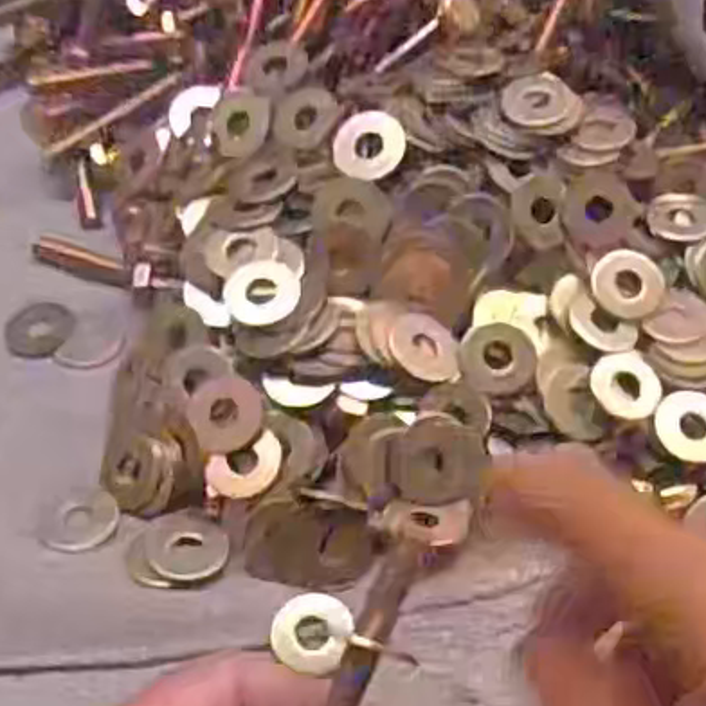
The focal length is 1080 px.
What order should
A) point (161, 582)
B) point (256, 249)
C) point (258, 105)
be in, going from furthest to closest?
1. point (258, 105)
2. point (256, 249)
3. point (161, 582)

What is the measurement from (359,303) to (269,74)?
0.097 meters

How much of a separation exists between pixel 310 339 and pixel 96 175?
0.387ft

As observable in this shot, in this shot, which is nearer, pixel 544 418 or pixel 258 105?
pixel 544 418

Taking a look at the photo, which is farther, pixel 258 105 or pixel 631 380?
pixel 258 105

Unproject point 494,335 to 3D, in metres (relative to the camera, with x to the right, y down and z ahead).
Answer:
(0.039, -0.005, 0.299)

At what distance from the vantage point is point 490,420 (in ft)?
0.964

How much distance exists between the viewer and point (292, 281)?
11.84 inches

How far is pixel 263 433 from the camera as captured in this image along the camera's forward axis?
0.954 feet

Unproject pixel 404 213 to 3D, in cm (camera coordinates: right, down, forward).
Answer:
(1.4, -3.9, 30.5)

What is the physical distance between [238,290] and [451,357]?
0.061 metres

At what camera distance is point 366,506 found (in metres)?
0.284

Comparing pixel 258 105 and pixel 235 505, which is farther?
pixel 258 105

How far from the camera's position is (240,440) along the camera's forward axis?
29.0 centimetres

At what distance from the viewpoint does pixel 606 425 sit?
0.292 m

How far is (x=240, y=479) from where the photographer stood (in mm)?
288

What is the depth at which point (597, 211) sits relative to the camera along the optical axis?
1.026 feet

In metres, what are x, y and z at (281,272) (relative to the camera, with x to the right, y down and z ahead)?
(-0.019, -0.022, 0.302)

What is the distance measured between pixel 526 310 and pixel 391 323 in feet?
0.130

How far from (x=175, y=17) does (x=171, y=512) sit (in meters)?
0.180

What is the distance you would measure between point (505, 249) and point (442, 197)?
0.023 metres

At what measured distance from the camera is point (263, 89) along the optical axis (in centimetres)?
35.0

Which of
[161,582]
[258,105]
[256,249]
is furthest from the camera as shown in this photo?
[258,105]
